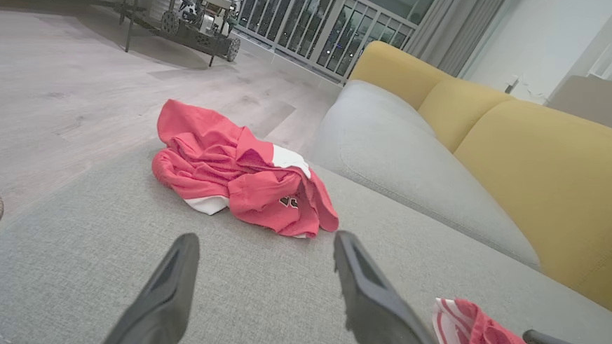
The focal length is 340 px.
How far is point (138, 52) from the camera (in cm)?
210.0
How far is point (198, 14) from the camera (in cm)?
285.6
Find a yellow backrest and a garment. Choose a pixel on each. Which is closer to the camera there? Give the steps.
Yellow backrest: at (604, 195), depth: about 75.3 cm
Garment: at (224, 169), depth: about 33.7 cm
Depths: 33.7 < 75.3
Closer: garment
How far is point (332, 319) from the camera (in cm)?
27.3
